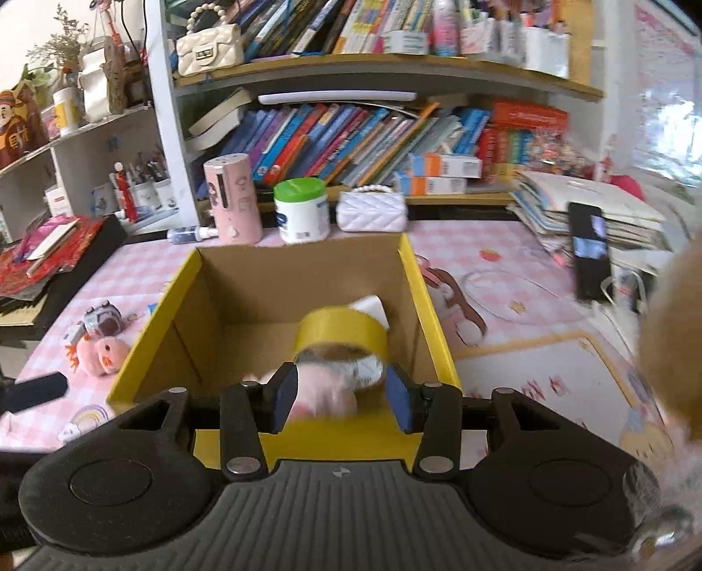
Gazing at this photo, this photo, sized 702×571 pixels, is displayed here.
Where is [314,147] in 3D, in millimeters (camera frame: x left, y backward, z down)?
(50, -629, -296)

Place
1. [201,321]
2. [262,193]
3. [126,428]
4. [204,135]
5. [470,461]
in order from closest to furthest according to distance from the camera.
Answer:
[126,428] → [470,461] → [201,321] → [204,135] → [262,193]

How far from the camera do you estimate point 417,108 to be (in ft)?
1.96

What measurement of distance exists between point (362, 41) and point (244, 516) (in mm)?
692

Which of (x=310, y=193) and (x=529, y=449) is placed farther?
(x=310, y=193)

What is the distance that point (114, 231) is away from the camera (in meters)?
0.64

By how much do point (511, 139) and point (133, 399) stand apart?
0.84 metres

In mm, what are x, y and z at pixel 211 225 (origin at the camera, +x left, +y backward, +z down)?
(268, -647, -138)

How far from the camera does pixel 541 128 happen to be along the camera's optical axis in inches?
22.65

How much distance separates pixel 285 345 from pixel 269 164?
0.43m

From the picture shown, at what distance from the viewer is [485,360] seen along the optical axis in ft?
1.11

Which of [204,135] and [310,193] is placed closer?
[310,193]

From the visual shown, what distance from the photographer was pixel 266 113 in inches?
23.19

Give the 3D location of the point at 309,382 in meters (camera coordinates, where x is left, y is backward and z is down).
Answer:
(0.023, -0.248, 0.070)

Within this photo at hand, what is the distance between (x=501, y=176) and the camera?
26.85 inches

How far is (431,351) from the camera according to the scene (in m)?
0.23

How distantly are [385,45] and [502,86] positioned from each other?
14.85 inches

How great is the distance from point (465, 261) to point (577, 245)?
0.19m

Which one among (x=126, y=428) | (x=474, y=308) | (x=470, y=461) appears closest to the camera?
(x=126, y=428)

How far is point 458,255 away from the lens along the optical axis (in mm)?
516

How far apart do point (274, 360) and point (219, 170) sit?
0.33 metres

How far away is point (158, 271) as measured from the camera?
0.54m

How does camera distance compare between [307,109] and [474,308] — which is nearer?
[474,308]
